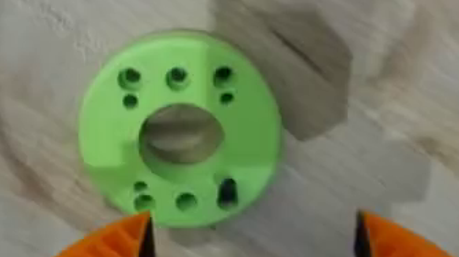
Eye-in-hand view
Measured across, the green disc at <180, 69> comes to 85 millimeters.
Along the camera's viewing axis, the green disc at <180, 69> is 209 millimeters out.
